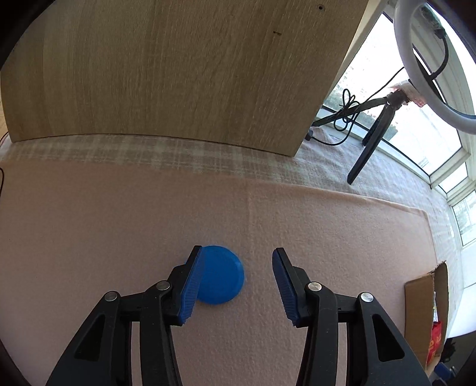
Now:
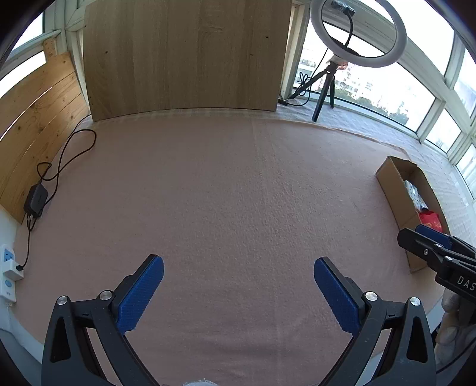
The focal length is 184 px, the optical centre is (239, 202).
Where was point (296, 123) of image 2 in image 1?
[326, 195]
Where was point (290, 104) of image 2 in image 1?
[315, 138]
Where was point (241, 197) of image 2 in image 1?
out of view
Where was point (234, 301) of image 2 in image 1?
out of view
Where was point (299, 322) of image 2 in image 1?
out of view
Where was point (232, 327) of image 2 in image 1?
out of view
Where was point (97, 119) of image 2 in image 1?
[14, 140]
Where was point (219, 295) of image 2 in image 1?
out of view
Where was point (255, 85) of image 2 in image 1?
[270, 103]
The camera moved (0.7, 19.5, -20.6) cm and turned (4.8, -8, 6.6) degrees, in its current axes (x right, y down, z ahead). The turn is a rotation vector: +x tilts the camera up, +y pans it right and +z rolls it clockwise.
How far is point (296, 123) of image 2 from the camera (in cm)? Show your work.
Same point in image 1: (326, 195)
Lens distortion: too large to triangulate
Estimated depth ≈ 42.4 cm
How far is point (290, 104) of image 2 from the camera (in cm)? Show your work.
Same point in image 1: (315, 138)
Lens distortion: too large to triangulate
Estimated depth ≈ 49.0 cm
